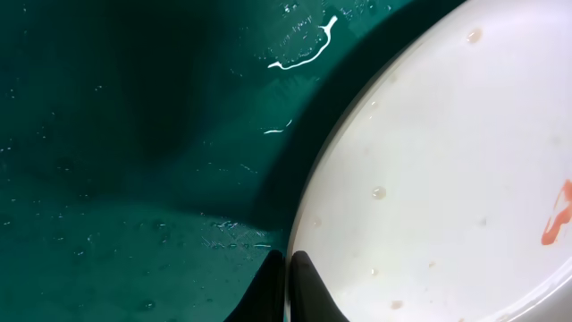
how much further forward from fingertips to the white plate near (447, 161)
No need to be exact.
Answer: 26 millimetres in the pointing direction.
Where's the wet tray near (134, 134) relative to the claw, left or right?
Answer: From what I can see, left.
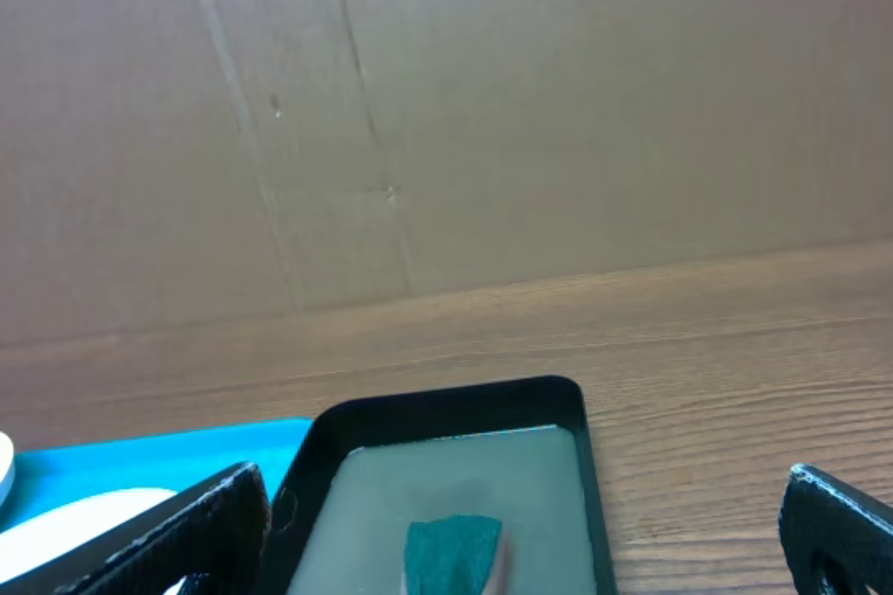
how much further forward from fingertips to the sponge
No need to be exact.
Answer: 116 millimetres in the pointing direction.
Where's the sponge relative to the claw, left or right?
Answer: From what I can see, left.
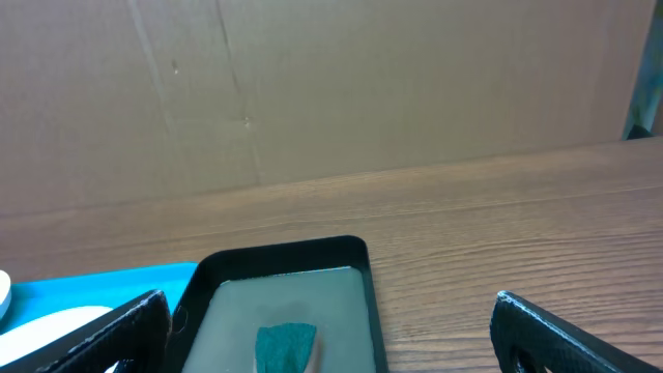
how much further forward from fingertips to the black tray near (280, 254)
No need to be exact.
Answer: 243 millimetres in the pointing direction.
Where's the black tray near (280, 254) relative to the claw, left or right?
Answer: From what I can see, left.
